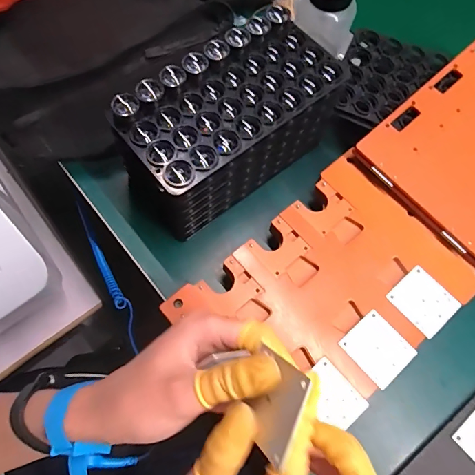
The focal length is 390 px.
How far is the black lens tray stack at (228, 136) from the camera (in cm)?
36.7
